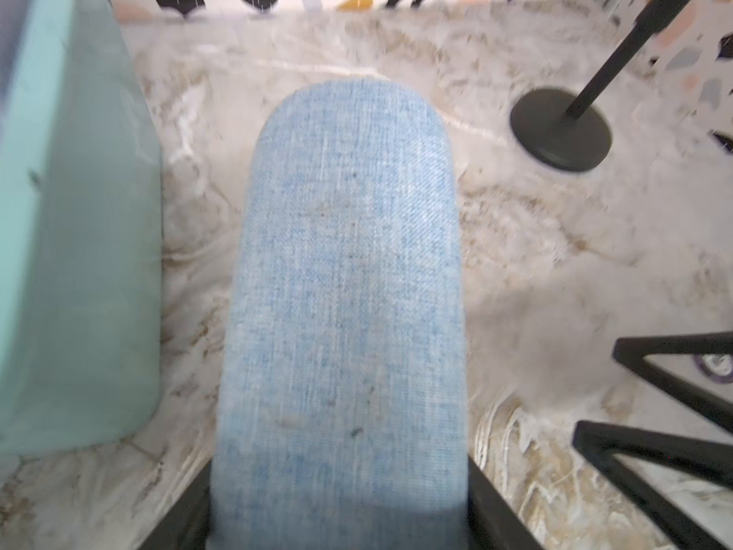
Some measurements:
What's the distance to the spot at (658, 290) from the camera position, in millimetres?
roughly 352 millimetres
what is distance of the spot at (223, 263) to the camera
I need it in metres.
roughly 0.270 metres
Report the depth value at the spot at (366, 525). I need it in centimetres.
roughly 6.5 centimetres
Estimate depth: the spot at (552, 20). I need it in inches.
roughly 20.5 inches
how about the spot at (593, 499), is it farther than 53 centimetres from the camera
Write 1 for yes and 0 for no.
0
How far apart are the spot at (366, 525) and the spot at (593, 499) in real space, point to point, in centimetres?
roughly 27.9 centimetres
